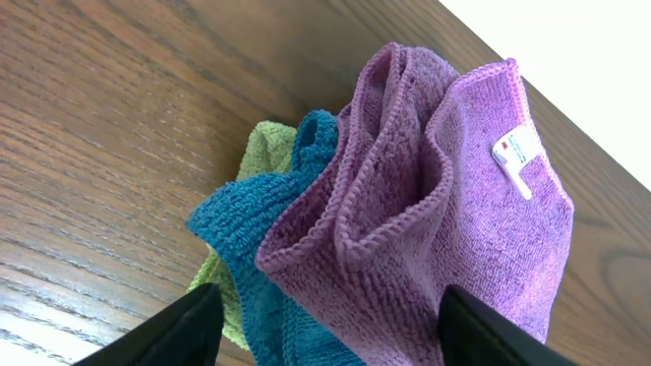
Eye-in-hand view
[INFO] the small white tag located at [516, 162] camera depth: 0.147 m
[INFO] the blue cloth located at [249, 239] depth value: 0.108 m
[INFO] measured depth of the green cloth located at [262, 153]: 0.165 m
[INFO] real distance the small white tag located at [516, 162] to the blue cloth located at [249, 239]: 0.120 m
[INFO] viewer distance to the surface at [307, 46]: 0.204 m
